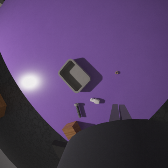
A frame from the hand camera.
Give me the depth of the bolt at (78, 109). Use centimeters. 38.8
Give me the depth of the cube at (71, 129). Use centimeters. 36.4
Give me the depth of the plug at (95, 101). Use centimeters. 36.5
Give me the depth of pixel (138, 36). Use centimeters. 31.1
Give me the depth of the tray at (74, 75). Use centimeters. 38.8
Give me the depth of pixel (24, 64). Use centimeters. 46.2
